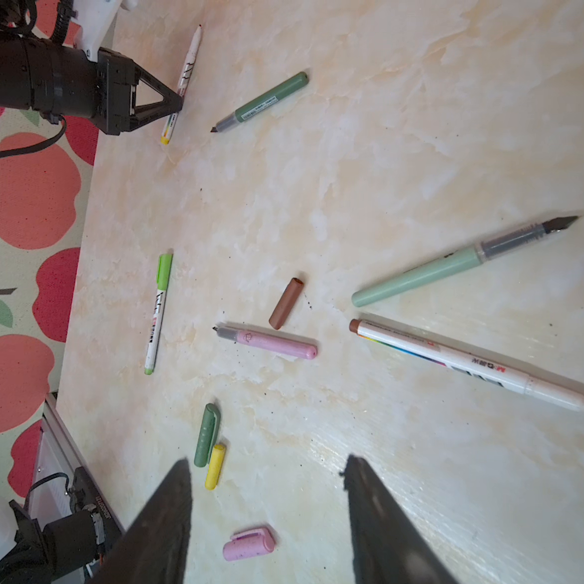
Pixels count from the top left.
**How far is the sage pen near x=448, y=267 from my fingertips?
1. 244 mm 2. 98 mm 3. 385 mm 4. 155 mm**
4.

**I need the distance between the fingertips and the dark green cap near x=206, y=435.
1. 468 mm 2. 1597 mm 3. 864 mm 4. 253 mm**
4.

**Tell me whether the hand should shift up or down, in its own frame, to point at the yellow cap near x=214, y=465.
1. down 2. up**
1.

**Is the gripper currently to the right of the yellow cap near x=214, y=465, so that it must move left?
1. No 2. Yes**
2.

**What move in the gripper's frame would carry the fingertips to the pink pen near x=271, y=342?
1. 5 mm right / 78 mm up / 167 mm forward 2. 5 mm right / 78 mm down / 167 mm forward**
2.

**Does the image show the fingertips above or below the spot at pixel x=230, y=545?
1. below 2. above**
2.

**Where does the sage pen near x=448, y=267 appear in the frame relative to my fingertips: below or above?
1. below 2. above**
2.

